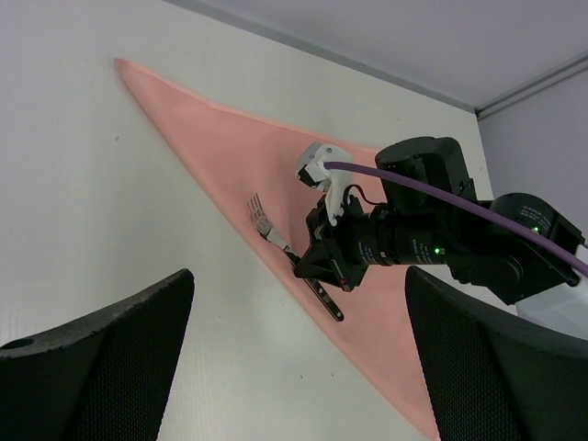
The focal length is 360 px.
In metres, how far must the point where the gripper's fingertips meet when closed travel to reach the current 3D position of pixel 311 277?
0.312

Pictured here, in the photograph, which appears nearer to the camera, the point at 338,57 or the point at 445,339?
the point at 445,339

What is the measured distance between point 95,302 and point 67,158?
150mm

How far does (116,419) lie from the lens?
0.282ft

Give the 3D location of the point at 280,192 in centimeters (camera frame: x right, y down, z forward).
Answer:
(-2.5, -4.1, 50.0)

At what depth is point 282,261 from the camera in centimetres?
47.7

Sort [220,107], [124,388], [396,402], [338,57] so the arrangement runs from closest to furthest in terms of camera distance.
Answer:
[124,388], [220,107], [396,402], [338,57]

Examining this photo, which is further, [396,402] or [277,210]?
[396,402]

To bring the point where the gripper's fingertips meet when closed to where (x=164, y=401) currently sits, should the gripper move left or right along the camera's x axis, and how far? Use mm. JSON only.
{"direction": "left", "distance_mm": 42}

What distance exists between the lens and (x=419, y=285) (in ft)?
0.418

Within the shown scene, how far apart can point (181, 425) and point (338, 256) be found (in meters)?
0.240

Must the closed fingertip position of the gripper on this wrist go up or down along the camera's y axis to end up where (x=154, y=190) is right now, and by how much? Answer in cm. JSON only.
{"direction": "up", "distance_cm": 5.5}

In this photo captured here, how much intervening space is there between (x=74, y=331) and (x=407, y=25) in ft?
2.138

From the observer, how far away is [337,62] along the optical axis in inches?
24.58

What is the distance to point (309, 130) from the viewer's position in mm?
554

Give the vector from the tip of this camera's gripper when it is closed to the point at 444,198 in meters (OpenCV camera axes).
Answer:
(0.120, -0.038, 0.145)

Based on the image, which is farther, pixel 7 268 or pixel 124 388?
pixel 7 268

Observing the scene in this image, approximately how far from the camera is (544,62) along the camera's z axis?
28.62 inches

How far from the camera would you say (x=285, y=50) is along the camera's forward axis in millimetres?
564

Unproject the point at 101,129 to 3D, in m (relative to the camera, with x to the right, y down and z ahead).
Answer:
(-0.216, -0.102, 0.390)

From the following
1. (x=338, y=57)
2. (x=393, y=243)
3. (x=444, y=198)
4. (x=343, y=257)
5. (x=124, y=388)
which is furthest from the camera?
(x=338, y=57)

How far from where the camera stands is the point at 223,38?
504mm

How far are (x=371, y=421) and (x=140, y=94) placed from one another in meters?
0.524

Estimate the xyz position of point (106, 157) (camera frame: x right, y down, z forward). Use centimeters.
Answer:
(-20.9, -7.0, 38.7)

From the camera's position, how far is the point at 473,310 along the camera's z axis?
9.4 cm

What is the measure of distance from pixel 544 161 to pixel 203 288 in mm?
780

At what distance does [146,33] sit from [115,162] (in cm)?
17.7
